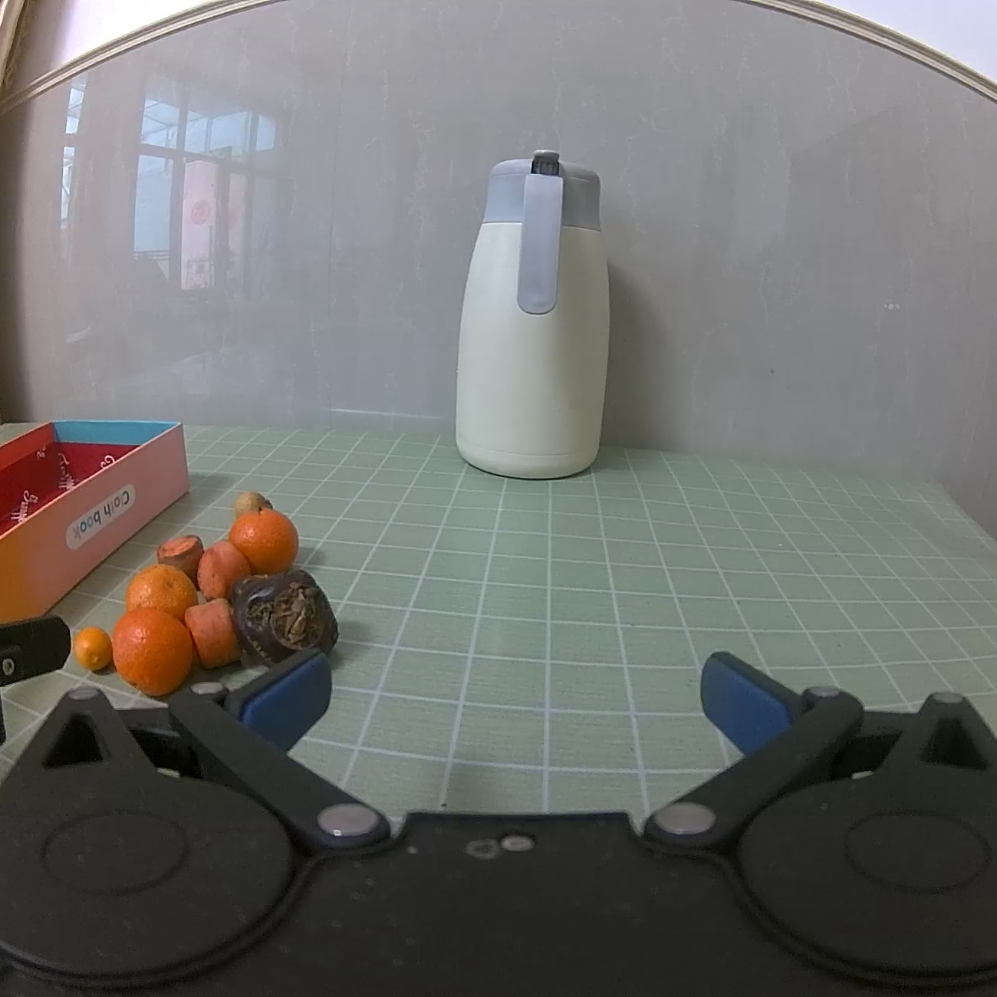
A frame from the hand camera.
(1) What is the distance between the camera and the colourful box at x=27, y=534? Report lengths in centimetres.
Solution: 23.5 cm
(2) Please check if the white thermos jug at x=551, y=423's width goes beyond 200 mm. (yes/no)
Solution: no
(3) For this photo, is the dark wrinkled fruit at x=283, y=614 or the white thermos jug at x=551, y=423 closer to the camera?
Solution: the dark wrinkled fruit
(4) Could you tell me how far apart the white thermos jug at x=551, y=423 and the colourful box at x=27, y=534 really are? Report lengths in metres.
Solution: 0.395 m
